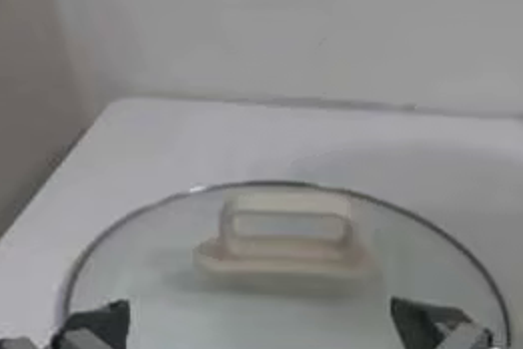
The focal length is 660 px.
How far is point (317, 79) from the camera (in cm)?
72.2
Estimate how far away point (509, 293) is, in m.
0.436
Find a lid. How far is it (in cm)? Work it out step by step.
Position in the image: (259, 269)
Opposite edges: (71, 277), (489, 277)
Size in the image = 489 - 71 = 418 px
True size ≈ 28.4 cm
Distance from the camera = focal length × true size / size in the image = 660 × 28.4 / 418 = 44.8 cm
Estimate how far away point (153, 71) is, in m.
0.747
